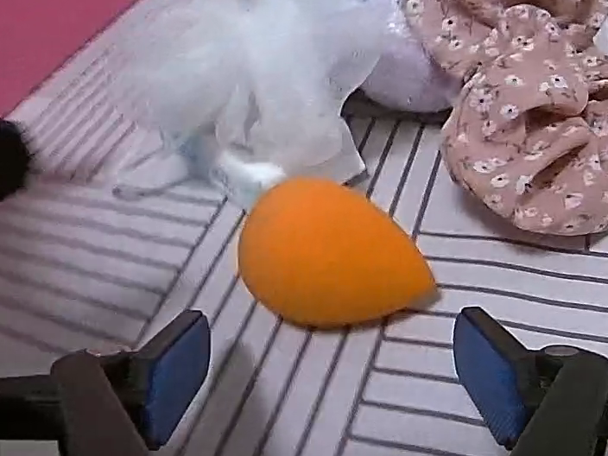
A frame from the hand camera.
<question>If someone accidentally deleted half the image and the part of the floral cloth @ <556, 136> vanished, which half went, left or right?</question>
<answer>right</answer>
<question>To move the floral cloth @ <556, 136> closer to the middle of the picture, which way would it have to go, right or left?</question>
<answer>left</answer>
